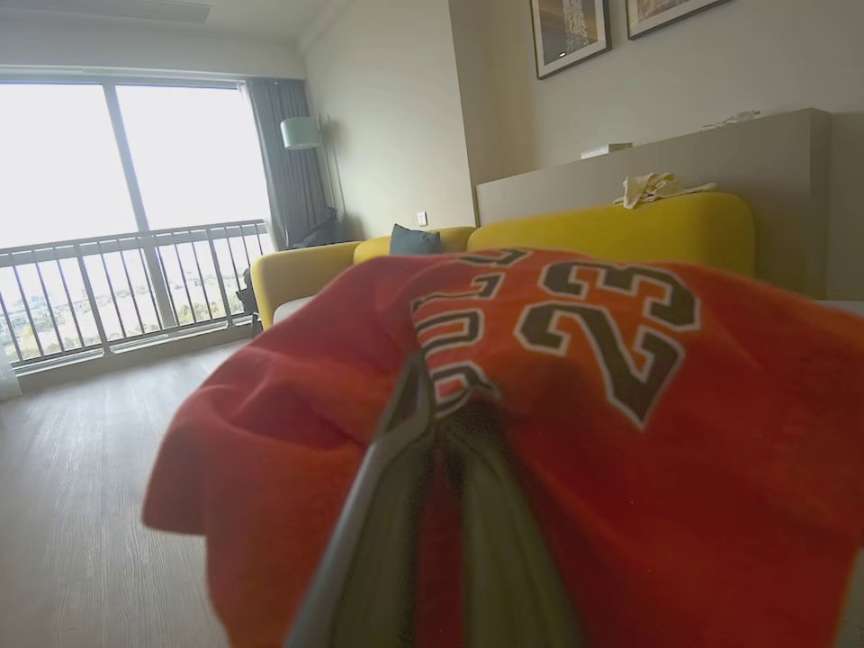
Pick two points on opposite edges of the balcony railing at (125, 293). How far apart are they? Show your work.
Actual span ≈ 71.7 cm
Edges: (118, 234), (132, 342)
Span in the image = √((132 − 118)² + (342 − 234)²) = 109 px
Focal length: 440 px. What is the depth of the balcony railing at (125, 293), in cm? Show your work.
Depth = focal length × actual span / span in the image = 440 × 71.7 / 109 = 289.4 cm
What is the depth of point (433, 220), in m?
2.450
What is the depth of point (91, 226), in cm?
272.4
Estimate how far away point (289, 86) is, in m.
3.175
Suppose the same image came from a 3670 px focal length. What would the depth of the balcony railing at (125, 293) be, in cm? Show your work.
Depth = focal length × actual span / span in the image = 3670 × 71.7 / 109 = 2414.1 cm
